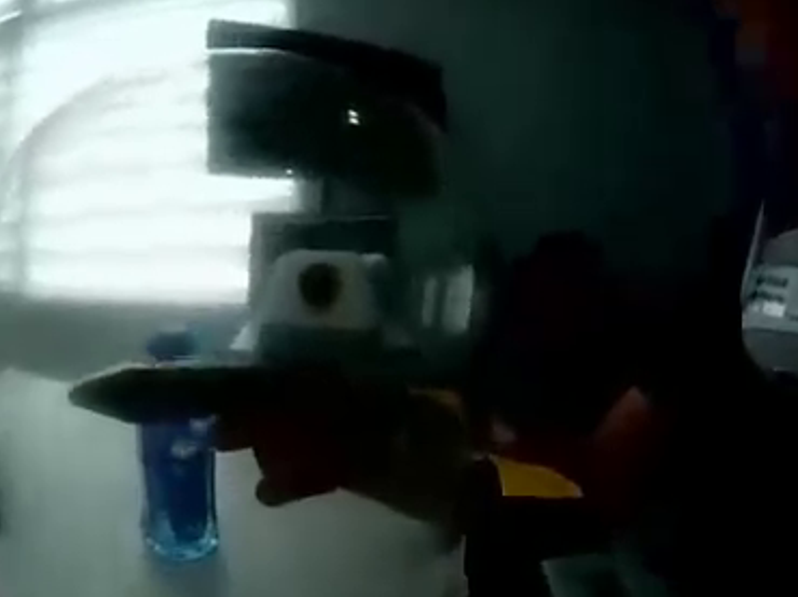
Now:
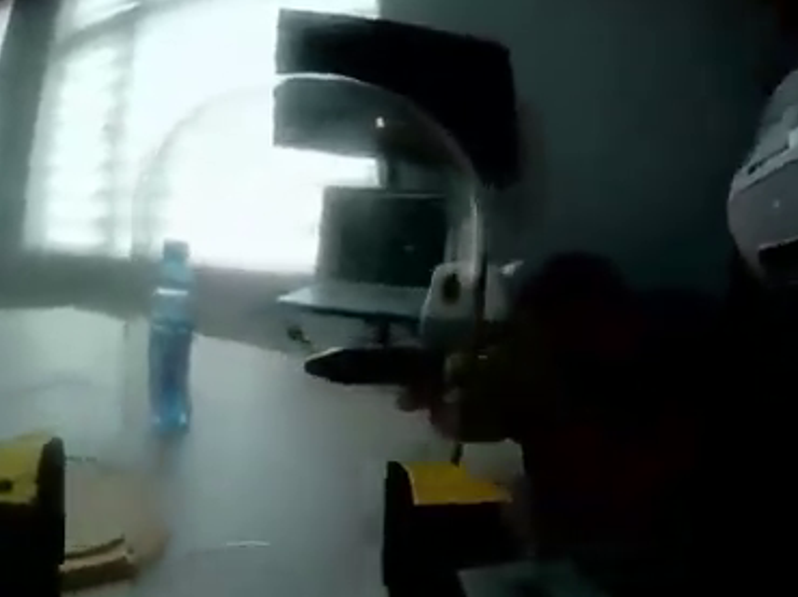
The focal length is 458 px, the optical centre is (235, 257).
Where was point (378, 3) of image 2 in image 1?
[290, 13]
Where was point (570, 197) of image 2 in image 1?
[501, 212]
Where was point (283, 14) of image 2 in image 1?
[210, 23]
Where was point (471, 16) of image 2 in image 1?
[393, 30]
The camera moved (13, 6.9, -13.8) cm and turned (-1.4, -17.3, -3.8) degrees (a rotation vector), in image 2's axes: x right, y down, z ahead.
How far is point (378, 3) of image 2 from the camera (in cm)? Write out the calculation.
Match in image 1: (290, 13)
Lens distortion: too large to triangulate
Depth ≈ 126.9 cm
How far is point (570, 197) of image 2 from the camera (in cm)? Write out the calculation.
Match in image 1: (501, 212)
Lens distortion: too large to triangulate
Depth ≈ 92.8 cm
